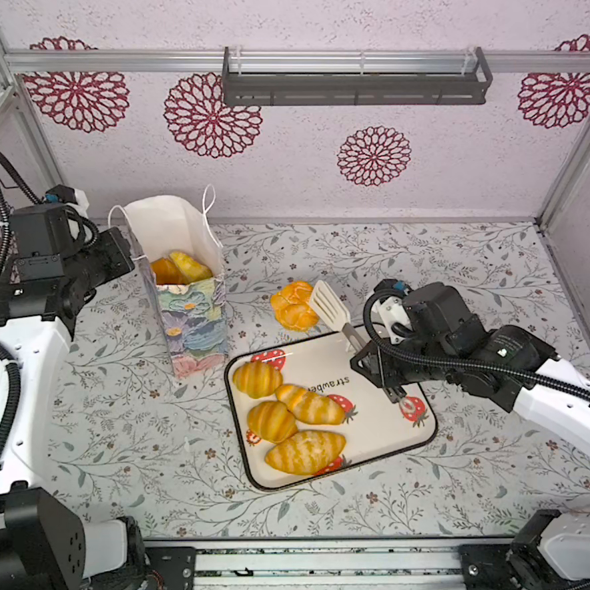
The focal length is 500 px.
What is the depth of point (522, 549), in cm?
66.7
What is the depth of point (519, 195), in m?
1.244
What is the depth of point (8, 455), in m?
0.424
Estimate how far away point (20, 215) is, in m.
0.562
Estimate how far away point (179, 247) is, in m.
1.019
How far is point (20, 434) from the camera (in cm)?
43.7
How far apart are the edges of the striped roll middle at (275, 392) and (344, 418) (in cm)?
13.6
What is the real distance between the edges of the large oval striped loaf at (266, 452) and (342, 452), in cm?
13.0
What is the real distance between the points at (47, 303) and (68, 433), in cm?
48.3
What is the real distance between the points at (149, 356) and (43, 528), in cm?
60.5
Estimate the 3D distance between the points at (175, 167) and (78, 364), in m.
0.485
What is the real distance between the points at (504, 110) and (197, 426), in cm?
89.6
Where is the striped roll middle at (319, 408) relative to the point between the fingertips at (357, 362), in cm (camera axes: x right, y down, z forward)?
-5.1, 10.8, 12.9
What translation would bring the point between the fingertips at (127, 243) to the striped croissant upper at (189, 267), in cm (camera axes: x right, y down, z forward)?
6.7, 3.9, 15.9
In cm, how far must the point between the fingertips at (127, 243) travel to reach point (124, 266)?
10.9
